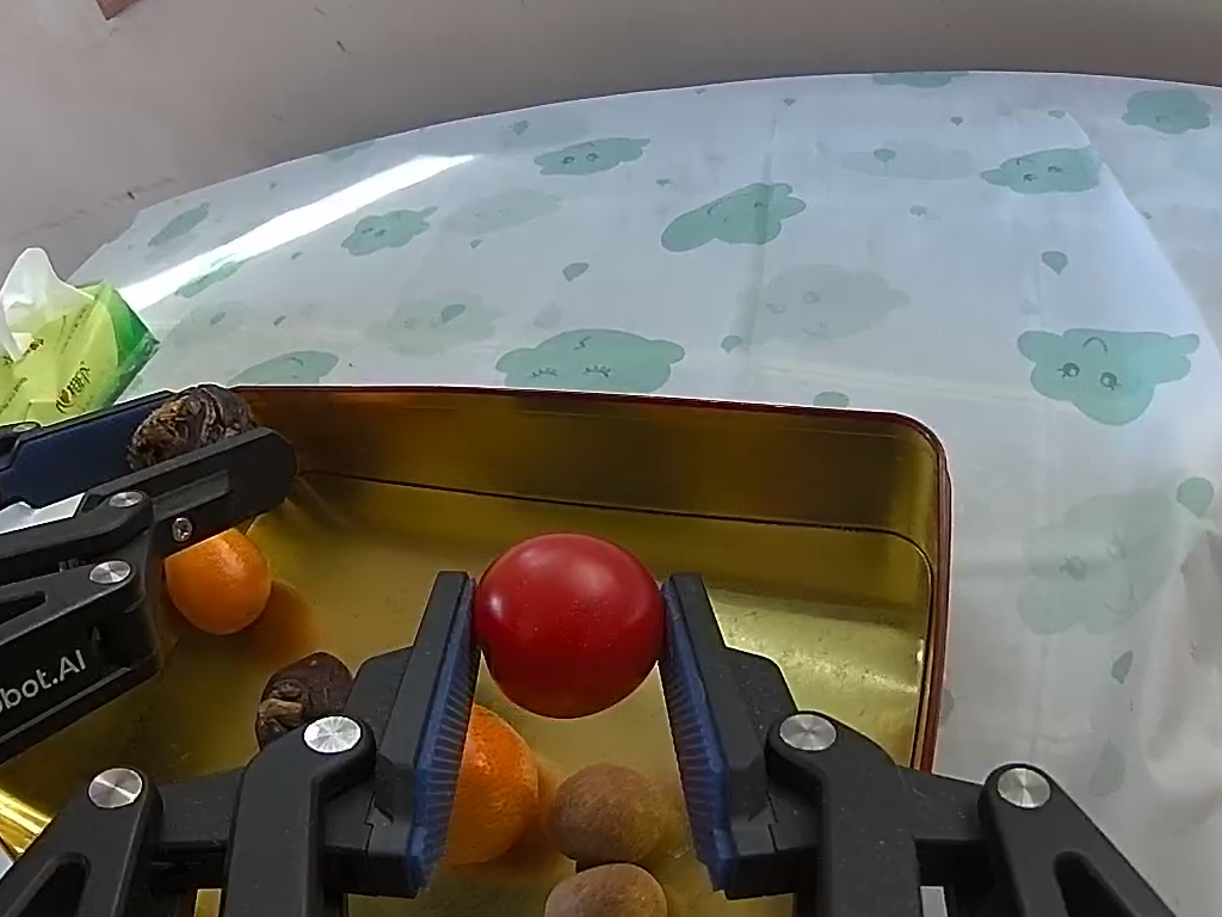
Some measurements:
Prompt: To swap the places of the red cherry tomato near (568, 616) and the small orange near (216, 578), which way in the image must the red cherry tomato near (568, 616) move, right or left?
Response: Left.

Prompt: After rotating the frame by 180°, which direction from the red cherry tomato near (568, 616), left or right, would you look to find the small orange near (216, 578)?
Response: Right.

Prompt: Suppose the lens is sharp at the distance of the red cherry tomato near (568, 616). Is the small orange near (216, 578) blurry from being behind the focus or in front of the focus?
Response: Behind the focus.

